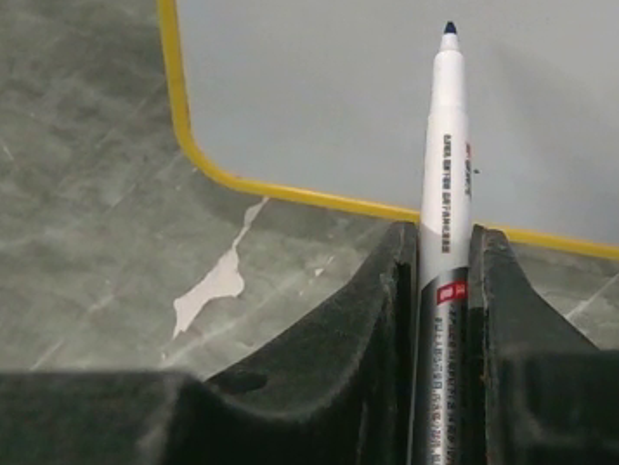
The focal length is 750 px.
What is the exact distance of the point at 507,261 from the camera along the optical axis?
125mm

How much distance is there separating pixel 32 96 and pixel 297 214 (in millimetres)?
124

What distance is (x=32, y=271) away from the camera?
332 millimetres

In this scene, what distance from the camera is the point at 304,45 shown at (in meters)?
0.249

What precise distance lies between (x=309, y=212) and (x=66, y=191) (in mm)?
99

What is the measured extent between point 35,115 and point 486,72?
0.657ft

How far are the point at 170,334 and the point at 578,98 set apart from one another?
183 millimetres

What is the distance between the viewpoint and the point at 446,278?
0.129m

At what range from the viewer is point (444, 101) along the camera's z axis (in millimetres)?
160

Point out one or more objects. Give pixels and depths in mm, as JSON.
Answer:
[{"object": "marker", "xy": [446, 143], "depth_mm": 152}]

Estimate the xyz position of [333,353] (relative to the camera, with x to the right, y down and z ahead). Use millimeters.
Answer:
(3, 14, 92)

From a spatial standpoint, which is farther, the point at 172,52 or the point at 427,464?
the point at 172,52

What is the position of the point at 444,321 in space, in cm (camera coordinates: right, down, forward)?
(2.2, 1.4, 12.1)

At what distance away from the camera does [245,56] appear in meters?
0.259

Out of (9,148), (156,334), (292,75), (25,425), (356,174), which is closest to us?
(25,425)

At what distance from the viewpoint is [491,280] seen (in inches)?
4.49

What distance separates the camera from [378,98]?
0.254 metres

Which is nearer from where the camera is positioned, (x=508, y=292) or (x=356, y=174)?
(x=508, y=292)
